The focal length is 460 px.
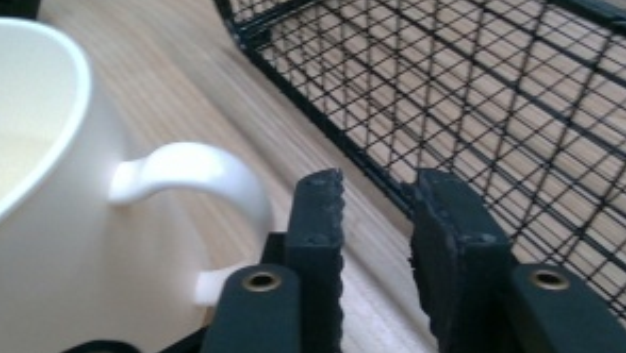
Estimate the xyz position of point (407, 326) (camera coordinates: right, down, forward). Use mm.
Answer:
(31, 49, 147)

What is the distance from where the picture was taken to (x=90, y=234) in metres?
0.102

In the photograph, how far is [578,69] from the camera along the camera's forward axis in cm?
20.5

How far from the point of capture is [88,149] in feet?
0.325

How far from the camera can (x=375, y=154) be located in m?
0.192

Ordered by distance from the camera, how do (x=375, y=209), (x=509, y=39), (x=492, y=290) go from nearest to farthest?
(x=492, y=290), (x=375, y=209), (x=509, y=39)

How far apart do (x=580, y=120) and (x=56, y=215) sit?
19.0 centimetres

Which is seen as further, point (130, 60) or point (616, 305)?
point (130, 60)

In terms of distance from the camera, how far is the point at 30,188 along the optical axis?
0.087 metres

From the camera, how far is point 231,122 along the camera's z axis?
0.217 metres

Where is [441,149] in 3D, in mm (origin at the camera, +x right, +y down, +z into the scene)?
(53, -11, 188)

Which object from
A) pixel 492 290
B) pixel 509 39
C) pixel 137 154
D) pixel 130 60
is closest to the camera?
pixel 492 290

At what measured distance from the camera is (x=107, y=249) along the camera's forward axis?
0.356ft

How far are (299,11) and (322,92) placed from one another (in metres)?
0.078

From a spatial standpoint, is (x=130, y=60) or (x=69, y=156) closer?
(x=69, y=156)

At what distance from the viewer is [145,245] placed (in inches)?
4.83

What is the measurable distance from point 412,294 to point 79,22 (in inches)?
10.25

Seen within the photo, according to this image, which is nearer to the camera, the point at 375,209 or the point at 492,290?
the point at 492,290

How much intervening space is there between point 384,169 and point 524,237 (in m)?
0.057

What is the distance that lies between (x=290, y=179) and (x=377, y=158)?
0.037 m

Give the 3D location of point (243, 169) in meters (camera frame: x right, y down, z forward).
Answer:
(-0.017, -0.002, 0.115)

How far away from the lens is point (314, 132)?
20.7 centimetres

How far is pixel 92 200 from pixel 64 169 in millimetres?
11
